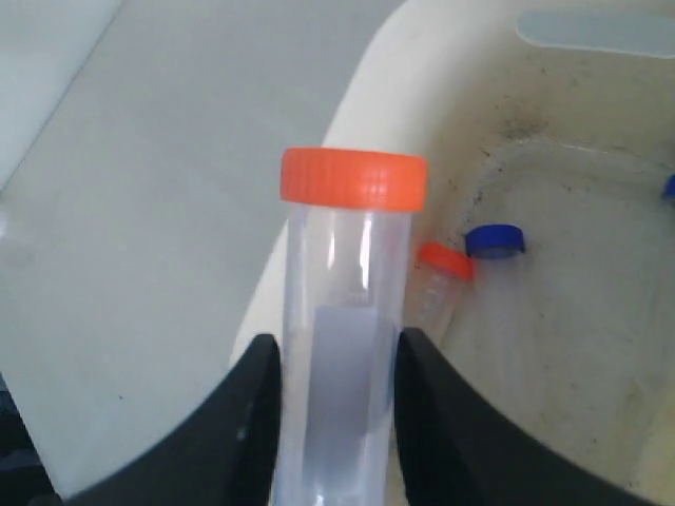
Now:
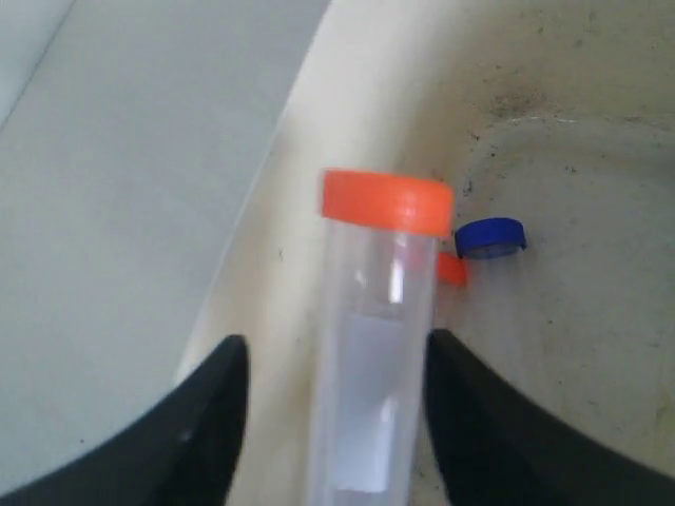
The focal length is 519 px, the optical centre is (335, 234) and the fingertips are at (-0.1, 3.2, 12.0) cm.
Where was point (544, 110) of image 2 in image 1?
[547, 135]
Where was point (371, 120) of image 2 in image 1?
[401, 133]
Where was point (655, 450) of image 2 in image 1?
[622, 430]
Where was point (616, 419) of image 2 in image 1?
[592, 400]
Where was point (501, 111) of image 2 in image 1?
[510, 133]
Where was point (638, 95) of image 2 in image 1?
[624, 129]
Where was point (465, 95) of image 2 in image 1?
[479, 117]
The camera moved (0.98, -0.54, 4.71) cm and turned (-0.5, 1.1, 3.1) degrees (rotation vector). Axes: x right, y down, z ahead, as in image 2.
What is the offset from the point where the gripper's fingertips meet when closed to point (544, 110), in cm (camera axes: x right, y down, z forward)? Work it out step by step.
Match in image 1: (547, 135)
Lens distortion: small
Without the rotation = (547, 135) rotated by (0.5, -1.1, -3.1) degrees = (530, 120)
Disparity in x = 530 - 544 = -14 px
Pixels from centre = 530 - 335 = 195 px
Depth = (focal length · move right - pixels from centre · move ahead) / disparity = (519 · 0.98 - 195 · 4.71) / (-14) = (508.62 - 918.45) / (-14) = -409.83 / (-14) = 29.3 cm
Right of the camera = (x - centre x) · depth / focal length = (544 - 335) · 29.3 / 519 = 11.8 cm
Down from the camera = (y - centre y) · depth / focal length = (110 - 234) · 29.3 / 519 = -7.0 cm
Offset = (right, down, depth) - fingertips = (11.8, -7.0, 29.3) - (-0.1, 3.2, 12.0) = (11.9, -10.2, 17.3) cm
Would the fingertips close on that exact spot? no
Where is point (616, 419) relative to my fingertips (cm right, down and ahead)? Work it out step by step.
Match in image 1: (592, 400)
Lens distortion: small
Without the rotation = (592, 400) rotated by (0.5, -1.1, -3.1) degrees = (587, 380)
Disparity in y = 380 - 419 = -39 px
Pixels from centre = 380 - 234 = 146 px
Depth = (focal length · move down - pixels from centre · move ahead) / disparity = (519 · (-0.54) - 146 · 4.71) / (-39) = (-280.26 - 687.66) / (-39) = -967.92 / (-39) = 24.8 cm
Right of the camera ≈ 13.3 cm
Down from the camera ≈ 8.7 cm
Offset = (right, down, depth) - fingertips = (13.3, 8.7, 24.8) - (-0.1, 3.2, 12.0) = (13.4, 5.5, 12.8) cm
Would the fingertips close on that exact spot? no
